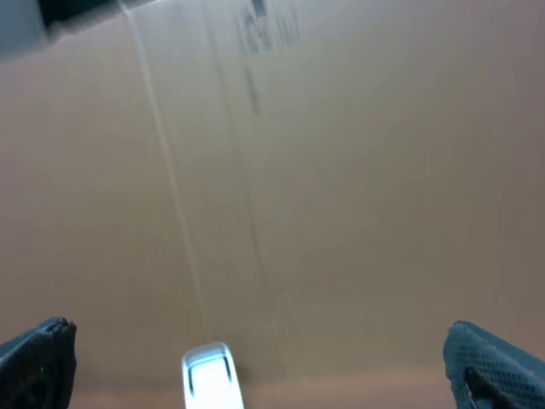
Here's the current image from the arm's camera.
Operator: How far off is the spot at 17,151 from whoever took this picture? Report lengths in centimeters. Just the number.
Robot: 77.5
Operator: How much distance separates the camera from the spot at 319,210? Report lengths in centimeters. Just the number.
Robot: 65.7
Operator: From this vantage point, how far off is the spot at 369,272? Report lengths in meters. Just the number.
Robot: 0.654
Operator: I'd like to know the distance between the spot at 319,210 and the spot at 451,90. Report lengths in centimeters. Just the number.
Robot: 28.8
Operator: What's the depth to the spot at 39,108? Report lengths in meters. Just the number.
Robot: 0.750
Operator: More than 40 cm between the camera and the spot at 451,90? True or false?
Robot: true
